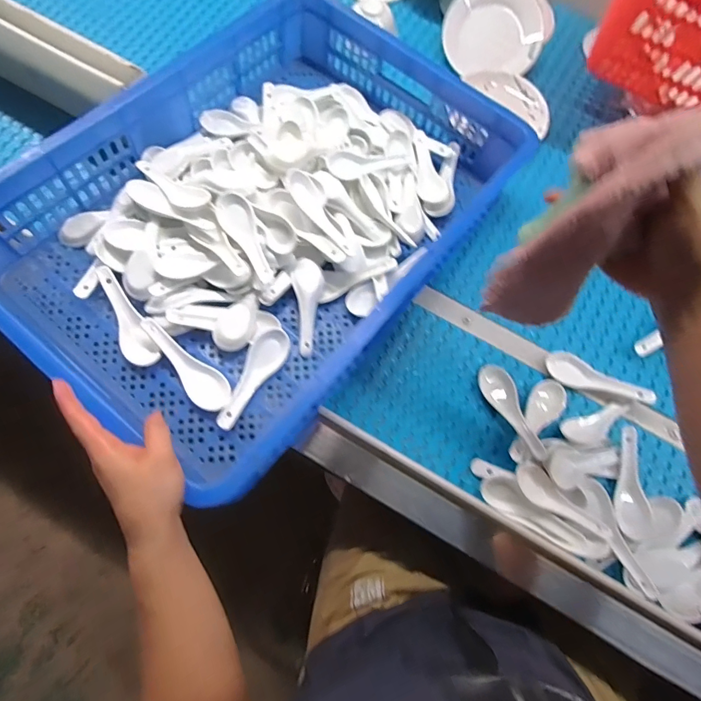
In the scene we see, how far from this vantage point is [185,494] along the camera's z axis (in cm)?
32.4

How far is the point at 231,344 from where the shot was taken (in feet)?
1.49

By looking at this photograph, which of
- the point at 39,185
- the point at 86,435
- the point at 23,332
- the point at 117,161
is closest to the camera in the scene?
the point at 86,435

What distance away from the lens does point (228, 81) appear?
22.88 inches

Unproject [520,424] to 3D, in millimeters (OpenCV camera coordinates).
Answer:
(199, 88, 499)

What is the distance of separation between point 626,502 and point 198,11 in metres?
0.97

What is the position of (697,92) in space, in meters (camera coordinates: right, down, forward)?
(0.470, -0.352, 0.594)

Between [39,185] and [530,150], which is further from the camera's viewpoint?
[530,150]

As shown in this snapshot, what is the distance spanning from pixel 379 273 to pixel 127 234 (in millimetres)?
306

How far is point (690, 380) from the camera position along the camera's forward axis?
0.32 meters

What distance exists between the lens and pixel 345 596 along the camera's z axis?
51.9 centimetres

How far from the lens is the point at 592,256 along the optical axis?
1.070ft

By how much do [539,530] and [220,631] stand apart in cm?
35.3

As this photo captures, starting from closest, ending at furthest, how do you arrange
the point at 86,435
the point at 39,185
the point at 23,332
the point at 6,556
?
the point at 86,435
the point at 23,332
the point at 39,185
the point at 6,556

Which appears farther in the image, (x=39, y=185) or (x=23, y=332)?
(x=39, y=185)

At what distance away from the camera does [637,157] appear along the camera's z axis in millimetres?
280

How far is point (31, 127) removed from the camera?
0.60 meters

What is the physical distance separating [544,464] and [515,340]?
16.1cm

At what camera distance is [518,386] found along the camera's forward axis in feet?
1.77

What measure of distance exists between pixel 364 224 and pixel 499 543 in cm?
49.5

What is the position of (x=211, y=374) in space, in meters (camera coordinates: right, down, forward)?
(-0.155, 0.027, 0.448)

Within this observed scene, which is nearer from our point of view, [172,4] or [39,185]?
[39,185]

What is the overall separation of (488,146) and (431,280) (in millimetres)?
198
